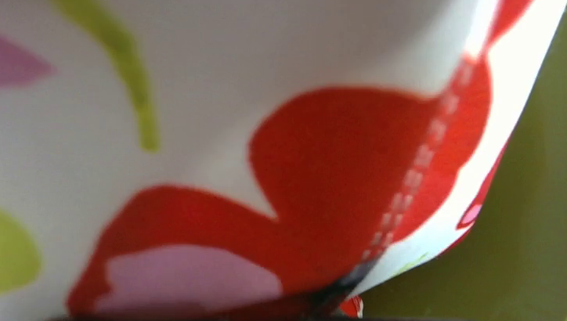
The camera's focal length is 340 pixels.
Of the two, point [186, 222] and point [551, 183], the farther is point [551, 183].
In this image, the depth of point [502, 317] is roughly twelve centimetres.
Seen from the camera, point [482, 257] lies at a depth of thirteen centimetres.
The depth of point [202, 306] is six centimetres.
